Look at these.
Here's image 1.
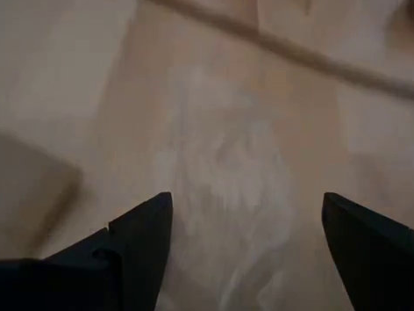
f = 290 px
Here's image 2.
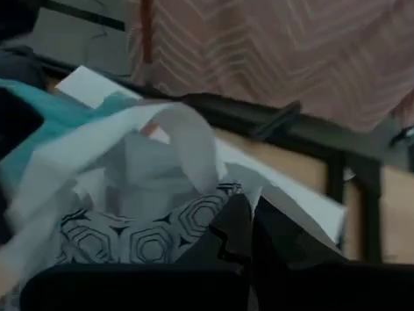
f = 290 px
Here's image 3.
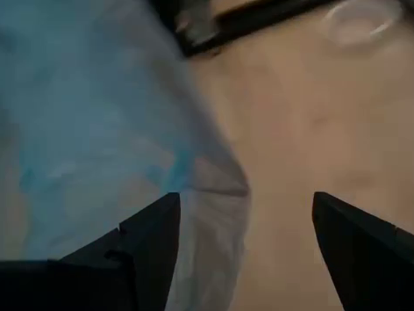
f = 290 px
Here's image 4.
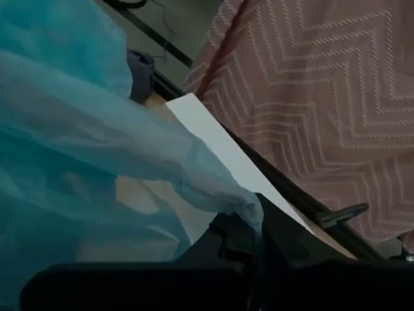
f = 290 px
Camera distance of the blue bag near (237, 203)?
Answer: Maybe 9.2 cm.
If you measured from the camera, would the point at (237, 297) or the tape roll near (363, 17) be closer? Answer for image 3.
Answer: The point at (237, 297) is closer to the camera.
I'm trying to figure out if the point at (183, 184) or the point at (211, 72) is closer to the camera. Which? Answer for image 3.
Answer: Looks like the point at (183, 184).
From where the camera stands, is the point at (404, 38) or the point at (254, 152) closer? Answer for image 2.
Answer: The point at (254, 152) sits closer.
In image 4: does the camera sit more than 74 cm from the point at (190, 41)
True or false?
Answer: true
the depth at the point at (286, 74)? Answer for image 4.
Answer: It's about 97.6 cm away.
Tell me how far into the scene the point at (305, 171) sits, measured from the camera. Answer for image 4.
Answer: I'd estimate 116.0 cm.
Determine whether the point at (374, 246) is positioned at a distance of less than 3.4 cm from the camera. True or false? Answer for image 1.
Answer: false
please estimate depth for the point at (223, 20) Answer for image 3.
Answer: Depth: 54.3 cm.
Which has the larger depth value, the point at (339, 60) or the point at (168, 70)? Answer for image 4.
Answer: That's the point at (168, 70).
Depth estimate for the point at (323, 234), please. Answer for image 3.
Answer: The point at (323, 234) sits about 9.3 cm away.
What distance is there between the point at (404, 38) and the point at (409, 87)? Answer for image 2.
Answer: Around 17.6 cm.
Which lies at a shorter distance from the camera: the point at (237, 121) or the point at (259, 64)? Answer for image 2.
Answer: Going with the point at (237, 121).
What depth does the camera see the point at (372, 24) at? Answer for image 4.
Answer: The camera is 75.9 cm from the point at (372, 24).
